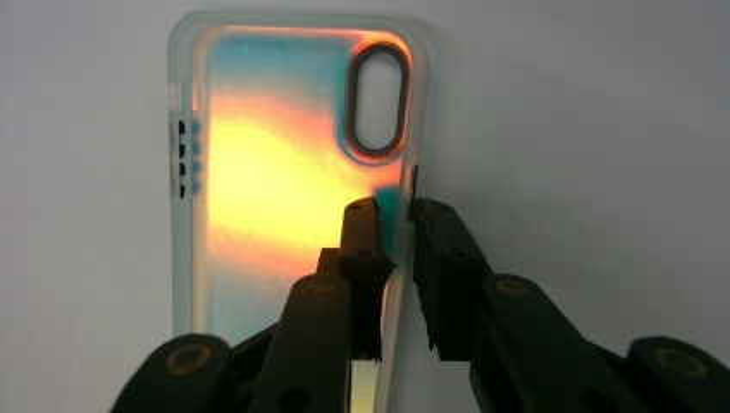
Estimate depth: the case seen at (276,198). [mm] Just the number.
117
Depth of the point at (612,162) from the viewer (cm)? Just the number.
9.5
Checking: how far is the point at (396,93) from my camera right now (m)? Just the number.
0.103
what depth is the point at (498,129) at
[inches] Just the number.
3.9
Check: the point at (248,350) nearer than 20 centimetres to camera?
yes
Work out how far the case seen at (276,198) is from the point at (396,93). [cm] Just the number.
4.8
